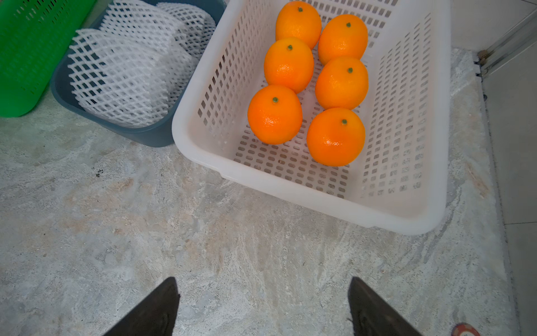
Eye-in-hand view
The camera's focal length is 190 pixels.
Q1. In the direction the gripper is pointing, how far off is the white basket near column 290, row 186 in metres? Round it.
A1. 0.09 m

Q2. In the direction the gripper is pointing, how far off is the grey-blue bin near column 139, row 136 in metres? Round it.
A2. 0.17 m

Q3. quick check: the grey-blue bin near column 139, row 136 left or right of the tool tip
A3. left

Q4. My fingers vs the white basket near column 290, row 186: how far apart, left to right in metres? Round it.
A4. right by 0.03 m

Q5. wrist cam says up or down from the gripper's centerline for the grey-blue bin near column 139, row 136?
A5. up

